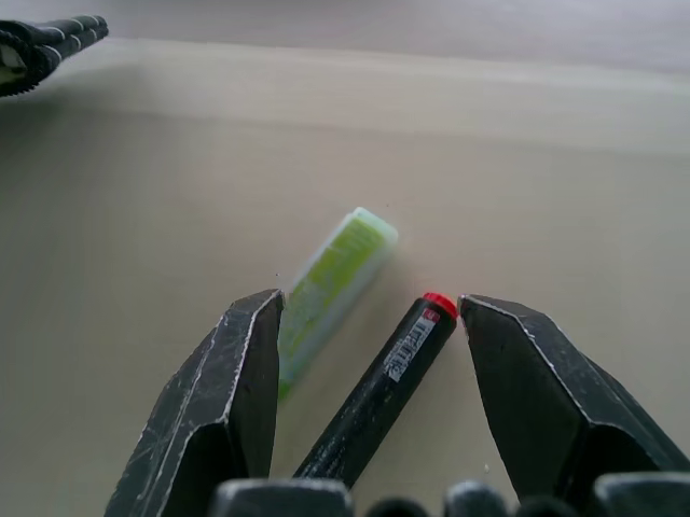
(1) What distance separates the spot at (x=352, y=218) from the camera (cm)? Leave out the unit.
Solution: 16.9
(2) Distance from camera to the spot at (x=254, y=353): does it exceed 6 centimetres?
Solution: yes
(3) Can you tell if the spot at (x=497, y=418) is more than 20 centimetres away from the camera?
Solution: no
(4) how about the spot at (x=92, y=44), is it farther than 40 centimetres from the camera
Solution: no
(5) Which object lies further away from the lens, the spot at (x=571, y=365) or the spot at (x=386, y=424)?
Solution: spot at (x=386, y=424)
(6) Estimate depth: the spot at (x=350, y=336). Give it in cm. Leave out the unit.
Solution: 15.9
